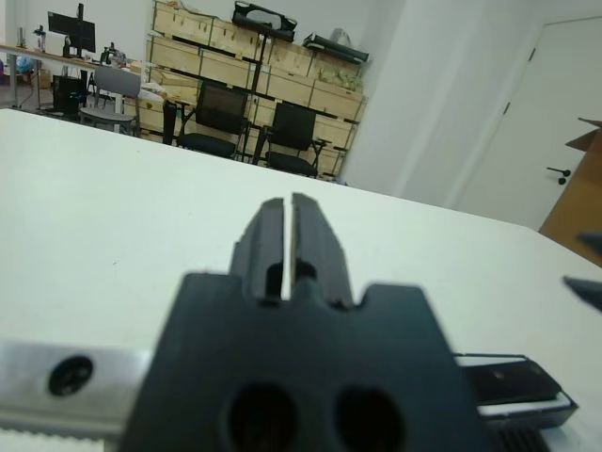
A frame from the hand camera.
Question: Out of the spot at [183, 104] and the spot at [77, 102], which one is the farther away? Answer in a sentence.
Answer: Given the spot at [183, 104] and the spot at [77, 102], the farther one from the lens is the spot at [77, 102].

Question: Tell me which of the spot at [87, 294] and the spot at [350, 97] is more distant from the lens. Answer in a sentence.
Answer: Of the two, the spot at [87, 294] and the spot at [350, 97], the farther is the spot at [350, 97].

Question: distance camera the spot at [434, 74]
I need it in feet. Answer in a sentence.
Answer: The distance between the camera and the spot at [434, 74] comes out to 7.9 feet.

